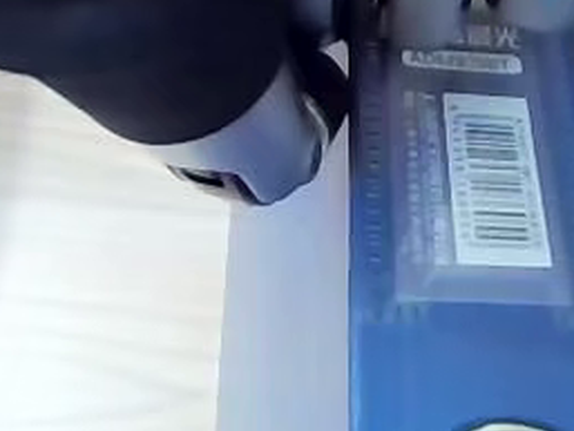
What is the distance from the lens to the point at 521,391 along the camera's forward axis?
0.339ft

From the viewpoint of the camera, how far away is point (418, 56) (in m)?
0.114

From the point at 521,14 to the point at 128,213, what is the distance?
0.246 meters

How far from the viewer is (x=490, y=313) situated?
0.358 ft

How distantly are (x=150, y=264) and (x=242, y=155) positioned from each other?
238mm

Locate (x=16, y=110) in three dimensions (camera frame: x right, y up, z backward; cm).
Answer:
(-13.2, 5.2, -33.1)

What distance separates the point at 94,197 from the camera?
325 mm

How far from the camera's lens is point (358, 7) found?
4.49 inches

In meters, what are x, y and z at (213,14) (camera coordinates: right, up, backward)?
(-0.008, 0.021, -0.067)

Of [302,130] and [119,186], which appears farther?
[119,186]

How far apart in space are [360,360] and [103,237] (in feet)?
0.763

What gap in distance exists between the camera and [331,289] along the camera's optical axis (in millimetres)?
113

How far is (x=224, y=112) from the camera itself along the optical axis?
0.268 feet

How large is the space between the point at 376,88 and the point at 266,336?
0.085 metres

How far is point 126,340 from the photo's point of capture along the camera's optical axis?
309 millimetres

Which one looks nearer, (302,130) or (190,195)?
(302,130)

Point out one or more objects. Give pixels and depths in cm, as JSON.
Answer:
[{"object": "blue plastic folder", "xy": [492, 293], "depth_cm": 10.9}]

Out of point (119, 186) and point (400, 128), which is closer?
point (400, 128)
